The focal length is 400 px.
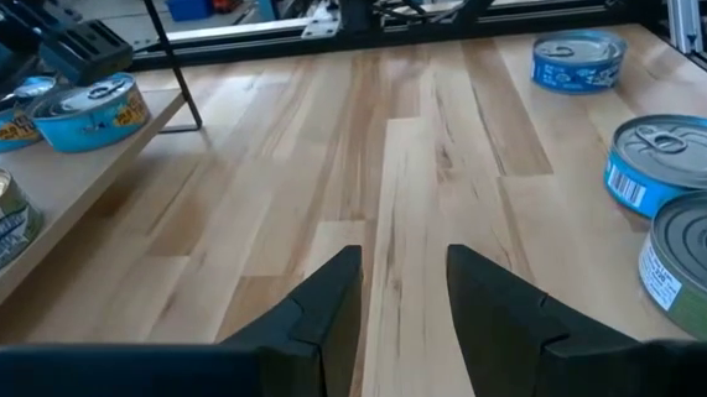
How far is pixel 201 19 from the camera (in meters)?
4.051

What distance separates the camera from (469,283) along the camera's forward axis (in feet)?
0.282

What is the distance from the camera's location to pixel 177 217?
1.066ft

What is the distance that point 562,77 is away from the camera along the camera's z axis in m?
0.374

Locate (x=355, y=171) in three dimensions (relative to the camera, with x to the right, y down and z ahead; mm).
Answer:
(2, -23, 335)

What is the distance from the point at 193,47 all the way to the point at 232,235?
1.480ft

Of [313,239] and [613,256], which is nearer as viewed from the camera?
[613,256]

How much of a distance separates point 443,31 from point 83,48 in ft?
1.339

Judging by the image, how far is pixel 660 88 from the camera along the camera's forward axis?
0.362 m

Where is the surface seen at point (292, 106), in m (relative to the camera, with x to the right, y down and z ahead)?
(-0.067, -0.101, 0.448)

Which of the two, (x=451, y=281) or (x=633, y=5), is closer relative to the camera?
(x=451, y=281)

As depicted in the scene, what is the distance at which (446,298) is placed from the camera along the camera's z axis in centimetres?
22.7

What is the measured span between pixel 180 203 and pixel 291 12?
1871 millimetres

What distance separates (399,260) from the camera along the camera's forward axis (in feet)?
0.837

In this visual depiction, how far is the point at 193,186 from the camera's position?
356 mm

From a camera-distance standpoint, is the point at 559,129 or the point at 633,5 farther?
the point at 633,5

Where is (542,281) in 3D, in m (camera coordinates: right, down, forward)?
(0.109, 0.048, 0.225)

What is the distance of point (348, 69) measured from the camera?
0.506 meters

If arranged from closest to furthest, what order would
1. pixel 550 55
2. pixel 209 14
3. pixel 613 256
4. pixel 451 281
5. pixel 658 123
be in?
pixel 451 281 < pixel 613 256 < pixel 658 123 < pixel 550 55 < pixel 209 14

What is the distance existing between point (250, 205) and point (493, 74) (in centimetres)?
30.0

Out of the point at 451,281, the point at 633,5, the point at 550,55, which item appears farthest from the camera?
the point at 633,5

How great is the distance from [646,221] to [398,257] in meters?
0.160

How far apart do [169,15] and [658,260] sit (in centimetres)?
497.6
